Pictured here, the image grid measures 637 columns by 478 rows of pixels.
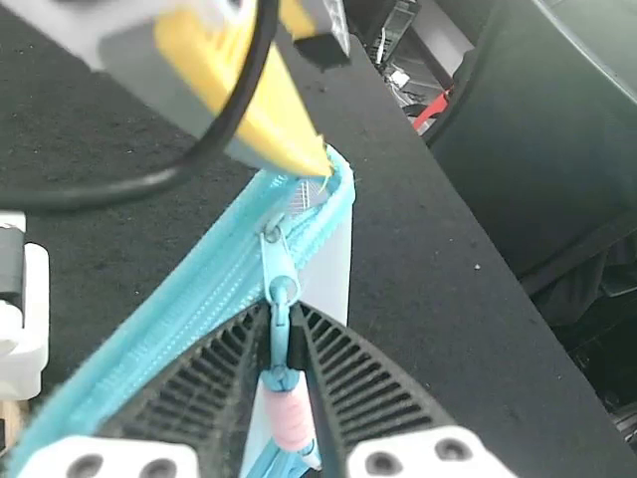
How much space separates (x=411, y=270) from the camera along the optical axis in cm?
44.1

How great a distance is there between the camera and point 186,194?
37.5 centimetres

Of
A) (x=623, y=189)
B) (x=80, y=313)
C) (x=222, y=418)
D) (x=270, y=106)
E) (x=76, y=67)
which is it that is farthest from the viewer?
(x=623, y=189)

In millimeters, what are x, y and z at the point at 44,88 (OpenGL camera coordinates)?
(-219, 119, -370)

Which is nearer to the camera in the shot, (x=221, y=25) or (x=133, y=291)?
(x=221, y=25)

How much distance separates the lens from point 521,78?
2.261 ft

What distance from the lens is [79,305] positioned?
28.9cm

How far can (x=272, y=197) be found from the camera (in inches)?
6.08

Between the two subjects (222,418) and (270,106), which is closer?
(222,418)

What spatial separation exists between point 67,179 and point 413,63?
237.5 cm

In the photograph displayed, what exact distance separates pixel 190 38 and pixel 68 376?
0.247m

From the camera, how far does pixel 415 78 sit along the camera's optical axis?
2.330 metres

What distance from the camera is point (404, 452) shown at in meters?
0.074

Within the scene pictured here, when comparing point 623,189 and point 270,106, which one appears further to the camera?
point 623,189

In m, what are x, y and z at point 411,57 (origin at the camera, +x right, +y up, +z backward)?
(0.534, 0.956, -2.449)

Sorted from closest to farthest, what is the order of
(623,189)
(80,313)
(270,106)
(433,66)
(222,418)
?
(222,418) → (270,106) → (80,313) → (623,189) → (433,66)

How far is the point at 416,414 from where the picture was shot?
0.086m

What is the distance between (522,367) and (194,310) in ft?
1.278

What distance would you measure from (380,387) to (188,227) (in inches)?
11.39

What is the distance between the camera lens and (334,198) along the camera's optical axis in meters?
0.164

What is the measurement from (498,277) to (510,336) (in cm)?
7.0

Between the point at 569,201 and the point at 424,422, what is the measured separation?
69.5cm

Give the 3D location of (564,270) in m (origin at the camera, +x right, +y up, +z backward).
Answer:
(0.389, -0.056, -0.700)
